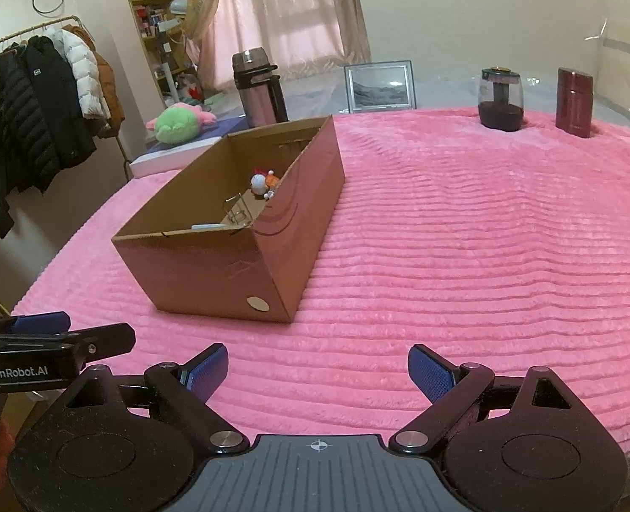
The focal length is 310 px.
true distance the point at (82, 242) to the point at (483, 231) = 88 centimeters
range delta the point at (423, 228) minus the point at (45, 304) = -8 centimeters
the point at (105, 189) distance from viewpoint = 157 centimeters
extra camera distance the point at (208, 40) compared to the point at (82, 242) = 127 centimeters
